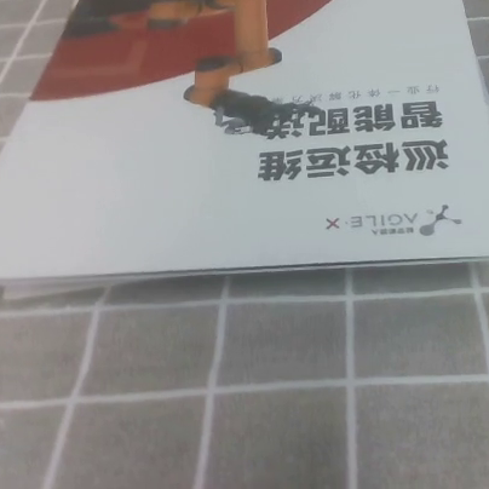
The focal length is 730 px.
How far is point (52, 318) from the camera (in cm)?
27.8
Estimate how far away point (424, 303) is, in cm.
26.7
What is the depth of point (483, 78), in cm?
36.4
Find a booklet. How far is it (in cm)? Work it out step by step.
Pixel: (240, 150)
Endpoints: (30, 102), (481, 79)
Size in the image = √((481 - 30)² + (102 - 79)²) = 452 px
Actual size ≈ 20.9 cm
Depth = focal length · actual size / size in the image = 730 · 20.9 / 452 = 33.8 cm
